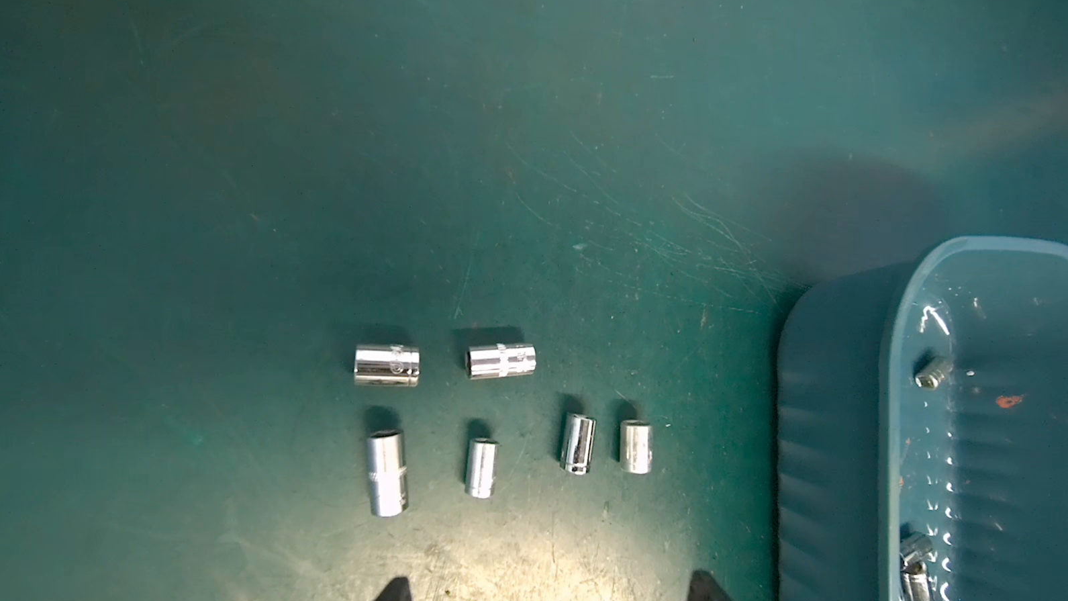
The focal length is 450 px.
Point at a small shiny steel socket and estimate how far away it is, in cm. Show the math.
Pixel: (385, 452)
Edges: (384, 430), (389, 516)
Apparent span = sqrt((389 - 384)**2 + (516 - 430)**2) = 86 px
Actual span ~ 2.7 cm
Depth = focal length * actual span / apparent span = 450 * 2.7 / 86 = 14.1 cm
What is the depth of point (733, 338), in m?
0.215
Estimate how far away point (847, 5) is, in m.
0.243
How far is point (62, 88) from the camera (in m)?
0.128
